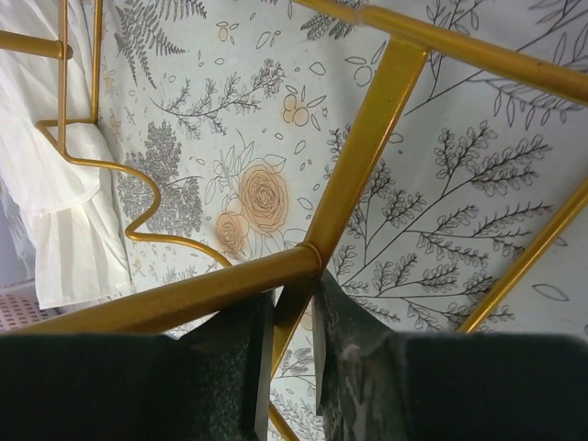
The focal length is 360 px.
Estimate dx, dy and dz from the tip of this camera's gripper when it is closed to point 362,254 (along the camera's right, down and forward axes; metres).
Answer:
(0.030, -0.005, 0.015)

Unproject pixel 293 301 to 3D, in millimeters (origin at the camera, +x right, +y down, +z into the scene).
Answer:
(-1, 27, 124)

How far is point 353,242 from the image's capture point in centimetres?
16.6

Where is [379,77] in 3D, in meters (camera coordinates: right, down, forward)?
(0.022, -0.040, 0.097)

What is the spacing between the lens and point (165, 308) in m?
0.080

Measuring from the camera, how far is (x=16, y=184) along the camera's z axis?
13.93 inches

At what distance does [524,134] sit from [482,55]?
34mm

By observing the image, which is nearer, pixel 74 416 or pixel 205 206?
pixel 74 416

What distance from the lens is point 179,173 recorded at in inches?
9.92

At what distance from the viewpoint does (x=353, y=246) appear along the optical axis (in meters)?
0.167

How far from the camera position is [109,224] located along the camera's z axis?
326 mm

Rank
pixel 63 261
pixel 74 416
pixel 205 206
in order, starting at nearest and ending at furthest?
pixel 74 416 → pixel 205 206 → pixel 63 261

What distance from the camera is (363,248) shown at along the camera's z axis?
0.536ft

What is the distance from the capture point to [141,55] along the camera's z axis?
0.256 metres

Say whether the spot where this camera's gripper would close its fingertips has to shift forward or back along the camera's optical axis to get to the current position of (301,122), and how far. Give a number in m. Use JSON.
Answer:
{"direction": "forward", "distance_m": 0.023}

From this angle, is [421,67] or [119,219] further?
[119,219]

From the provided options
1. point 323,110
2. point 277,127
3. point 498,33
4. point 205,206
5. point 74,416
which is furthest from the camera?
point 205,206

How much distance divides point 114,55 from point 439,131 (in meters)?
0.269

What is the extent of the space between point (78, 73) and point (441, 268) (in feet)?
1.056

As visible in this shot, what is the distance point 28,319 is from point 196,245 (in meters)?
0.432

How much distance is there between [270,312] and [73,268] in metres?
0.303

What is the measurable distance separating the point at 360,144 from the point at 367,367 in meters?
0.073

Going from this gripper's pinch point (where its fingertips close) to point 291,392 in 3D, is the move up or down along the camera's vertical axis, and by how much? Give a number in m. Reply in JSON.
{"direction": "down", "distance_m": 0.084}

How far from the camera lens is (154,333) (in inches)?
3.11

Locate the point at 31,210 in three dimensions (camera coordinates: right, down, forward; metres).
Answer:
(-0.259, -0.013, 0.347)

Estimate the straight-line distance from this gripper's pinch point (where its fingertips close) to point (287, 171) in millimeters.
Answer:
58

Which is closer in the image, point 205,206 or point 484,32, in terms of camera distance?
point 484,32
